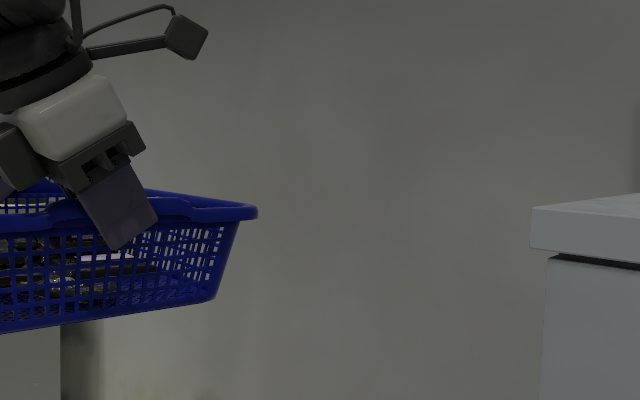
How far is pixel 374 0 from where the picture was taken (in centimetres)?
91.9

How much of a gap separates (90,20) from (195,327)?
83.3 centimetres

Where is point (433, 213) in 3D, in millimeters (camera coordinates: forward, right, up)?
(866, 168, -20)

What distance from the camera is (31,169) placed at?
361 mm

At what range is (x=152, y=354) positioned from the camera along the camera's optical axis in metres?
1.37

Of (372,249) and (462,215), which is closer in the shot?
(462,215)

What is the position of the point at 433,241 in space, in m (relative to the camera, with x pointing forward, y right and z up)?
(0.868, 0.168, -0.062)

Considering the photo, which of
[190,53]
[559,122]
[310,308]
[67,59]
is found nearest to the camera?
[67,59]

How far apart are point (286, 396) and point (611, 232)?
944 millimetres

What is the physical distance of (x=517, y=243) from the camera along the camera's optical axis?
784 mm

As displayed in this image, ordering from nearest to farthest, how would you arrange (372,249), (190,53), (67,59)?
(67,59)
(190,53)
(372,249)

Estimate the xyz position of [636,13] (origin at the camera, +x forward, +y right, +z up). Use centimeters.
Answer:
(68.0, 36.7, 21.6)

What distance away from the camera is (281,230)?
107.6 centimetres

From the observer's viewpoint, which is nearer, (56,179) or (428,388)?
(56,179)

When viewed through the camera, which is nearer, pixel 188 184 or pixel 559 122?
pixel 559 122

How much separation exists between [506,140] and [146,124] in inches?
34.03

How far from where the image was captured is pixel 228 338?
1.19 m

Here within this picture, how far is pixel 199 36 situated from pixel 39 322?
0.750 ft

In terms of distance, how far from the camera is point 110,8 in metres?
1.43

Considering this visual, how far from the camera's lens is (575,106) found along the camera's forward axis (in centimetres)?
72.8

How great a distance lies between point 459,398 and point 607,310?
67.1 centimetres

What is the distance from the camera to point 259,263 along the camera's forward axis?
1.12 meters

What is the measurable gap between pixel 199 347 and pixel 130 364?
0.29 m
